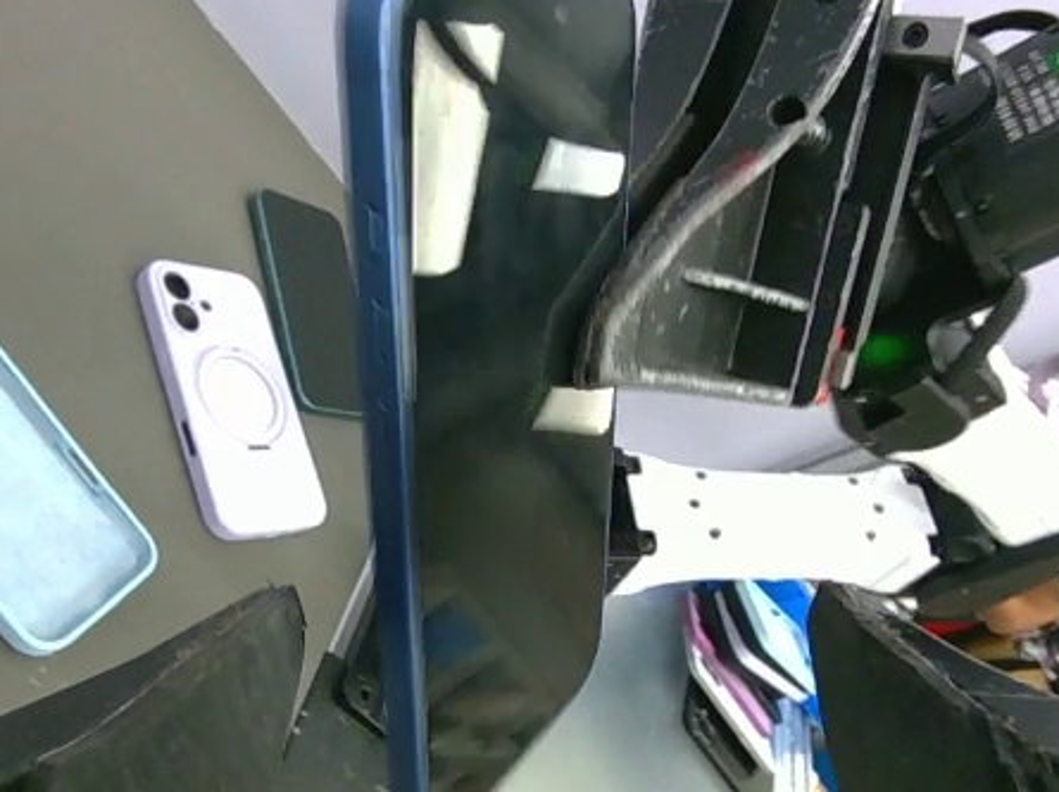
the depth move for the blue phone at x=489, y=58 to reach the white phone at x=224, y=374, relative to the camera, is farther
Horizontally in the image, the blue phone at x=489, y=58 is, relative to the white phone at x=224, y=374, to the right.
